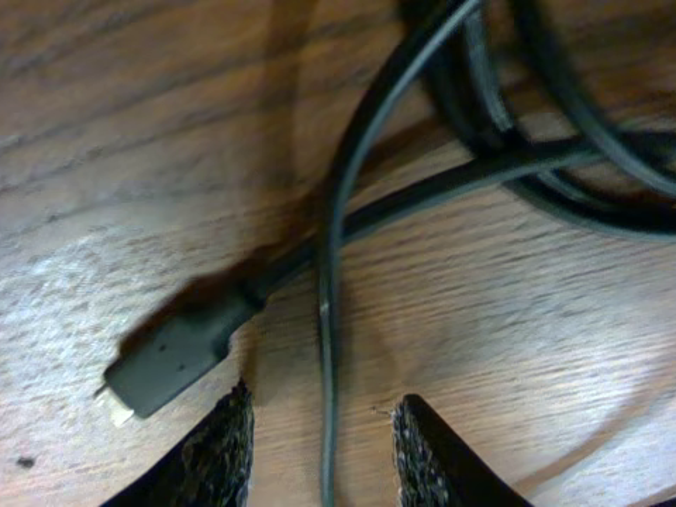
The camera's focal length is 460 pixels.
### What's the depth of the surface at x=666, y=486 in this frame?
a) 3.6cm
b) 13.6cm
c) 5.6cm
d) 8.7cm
b

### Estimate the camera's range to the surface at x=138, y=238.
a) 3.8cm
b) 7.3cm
b

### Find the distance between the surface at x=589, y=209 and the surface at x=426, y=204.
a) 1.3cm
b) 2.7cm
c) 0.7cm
b

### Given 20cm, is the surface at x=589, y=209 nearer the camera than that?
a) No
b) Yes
b

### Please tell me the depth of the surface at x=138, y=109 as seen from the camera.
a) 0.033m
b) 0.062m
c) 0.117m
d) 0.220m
b

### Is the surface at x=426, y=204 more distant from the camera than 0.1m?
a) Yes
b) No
b

